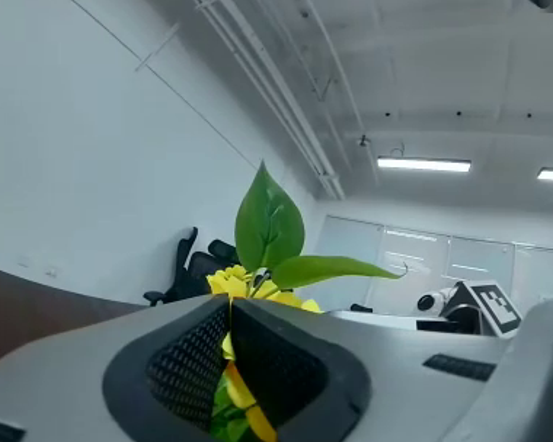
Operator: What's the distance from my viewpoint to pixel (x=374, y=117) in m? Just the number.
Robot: 3.14
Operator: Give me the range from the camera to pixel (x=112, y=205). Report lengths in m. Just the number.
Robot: 1.35
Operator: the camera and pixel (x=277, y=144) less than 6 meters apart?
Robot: yes
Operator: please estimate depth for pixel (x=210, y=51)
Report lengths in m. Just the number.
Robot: 1.71
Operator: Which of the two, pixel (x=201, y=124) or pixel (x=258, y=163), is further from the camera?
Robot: pixel (x=258, y=163)
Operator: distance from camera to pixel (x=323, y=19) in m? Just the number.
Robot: 1.90
